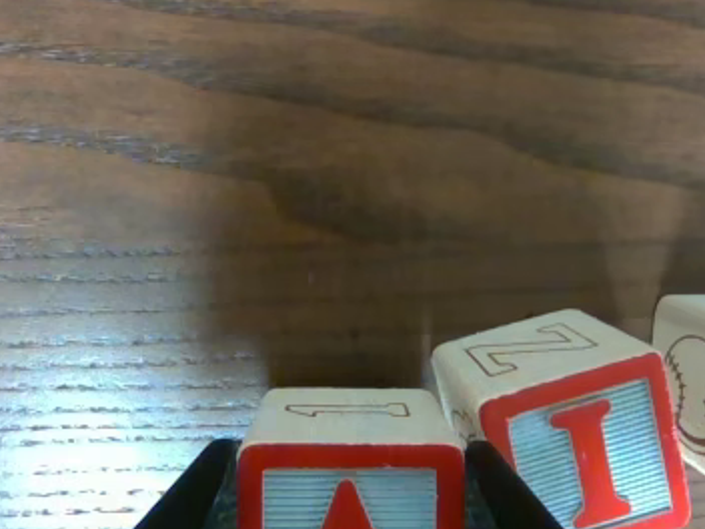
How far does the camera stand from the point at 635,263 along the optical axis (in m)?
0.126

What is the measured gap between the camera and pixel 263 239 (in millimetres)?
118

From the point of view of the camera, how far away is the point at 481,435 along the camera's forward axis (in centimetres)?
9.8

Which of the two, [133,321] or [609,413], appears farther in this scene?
[133,321]

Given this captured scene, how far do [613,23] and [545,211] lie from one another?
37mm

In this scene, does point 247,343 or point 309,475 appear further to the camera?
point 247,343

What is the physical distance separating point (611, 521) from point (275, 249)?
0.231 ft

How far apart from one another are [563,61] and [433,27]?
0.025m

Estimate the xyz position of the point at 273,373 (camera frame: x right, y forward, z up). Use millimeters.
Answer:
(-15, 122, -20)

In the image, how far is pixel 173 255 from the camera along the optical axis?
117mm

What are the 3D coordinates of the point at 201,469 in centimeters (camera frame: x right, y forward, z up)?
(-1.9, 8.3, -2.6)

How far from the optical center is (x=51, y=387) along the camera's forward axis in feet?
0.387

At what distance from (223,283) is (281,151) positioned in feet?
0.086

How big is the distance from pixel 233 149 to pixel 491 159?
4.7cm

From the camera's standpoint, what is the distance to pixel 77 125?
0.367ft

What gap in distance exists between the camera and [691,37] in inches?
4.77

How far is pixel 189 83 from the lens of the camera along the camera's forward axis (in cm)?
11.3

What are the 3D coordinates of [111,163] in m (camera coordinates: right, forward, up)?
(-0.042, 0.113, 0.018)

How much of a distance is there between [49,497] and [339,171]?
0.081 m

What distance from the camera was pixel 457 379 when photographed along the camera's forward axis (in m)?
0.106

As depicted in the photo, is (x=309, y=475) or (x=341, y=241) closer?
(x=309, y=475)
